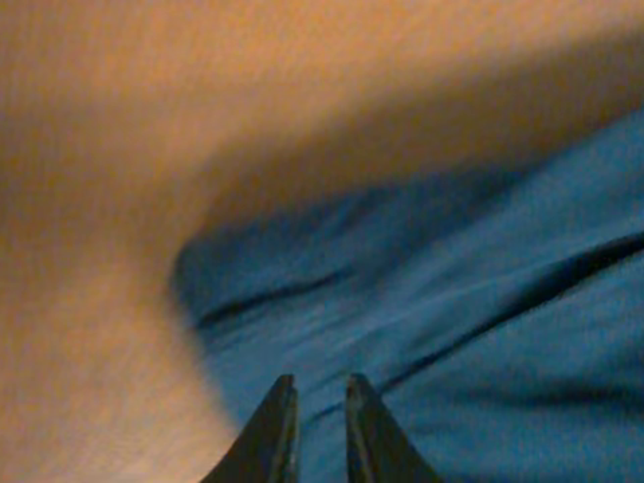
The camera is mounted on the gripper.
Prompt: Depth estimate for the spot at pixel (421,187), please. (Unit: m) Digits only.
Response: 0.187

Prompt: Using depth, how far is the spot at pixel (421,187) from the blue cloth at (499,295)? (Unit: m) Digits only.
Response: 0.059

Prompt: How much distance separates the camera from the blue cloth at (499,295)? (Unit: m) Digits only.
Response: 0.191

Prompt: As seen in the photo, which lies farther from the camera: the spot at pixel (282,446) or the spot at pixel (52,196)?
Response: spot at pixel (52,196)

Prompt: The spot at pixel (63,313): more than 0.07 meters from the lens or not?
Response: Yep

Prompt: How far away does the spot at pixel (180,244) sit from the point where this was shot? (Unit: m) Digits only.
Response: 0.183

